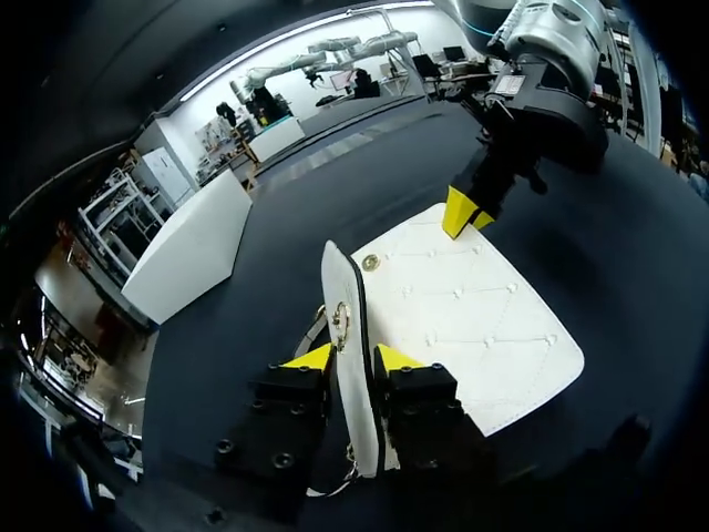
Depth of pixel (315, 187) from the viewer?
55.5 centimetres
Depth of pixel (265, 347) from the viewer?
27.0 centimetres
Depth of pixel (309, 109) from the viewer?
414.4 centimetres
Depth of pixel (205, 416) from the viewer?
22.1 centimetres
